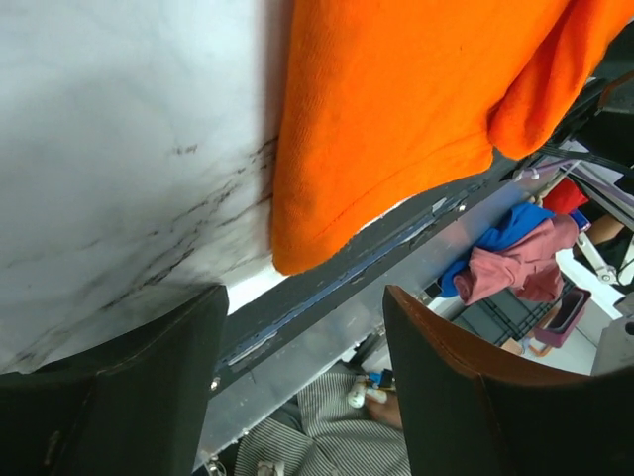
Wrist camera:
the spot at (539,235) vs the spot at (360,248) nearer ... the spot at (360,248)
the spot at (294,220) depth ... 0.123m
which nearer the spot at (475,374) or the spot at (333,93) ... the spot at (475,374)
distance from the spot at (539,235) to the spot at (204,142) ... 0.792m
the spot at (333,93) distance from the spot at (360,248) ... 0.160m
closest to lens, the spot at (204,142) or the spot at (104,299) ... the spot at (204,142)
